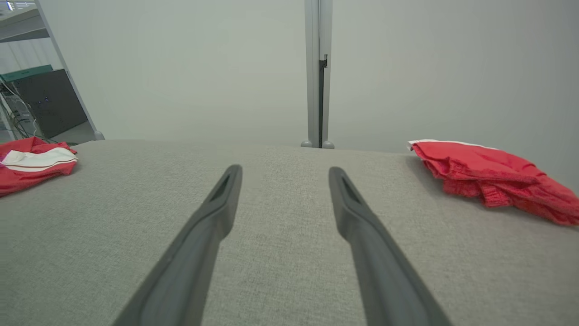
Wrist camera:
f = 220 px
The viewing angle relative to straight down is 59 degrees.
